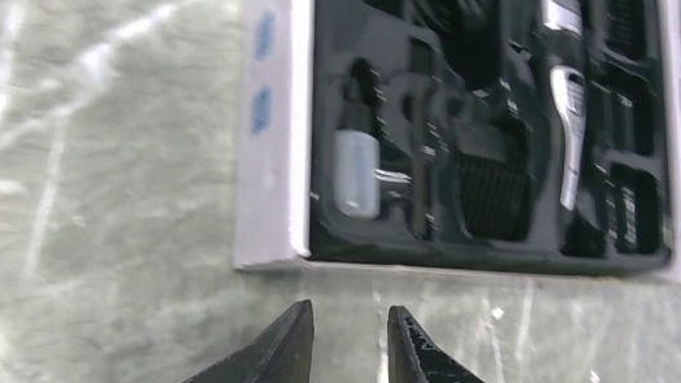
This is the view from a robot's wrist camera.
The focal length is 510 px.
Input: Which direction, right or left, in the camera's frame, would you tell someone to slide the slim clipper so it sits level with the gripper side to side?
Output: Left
Input: Panning which way, left or right, would be a mistake if you want the slim clipper centred in the shot?
Output: Left
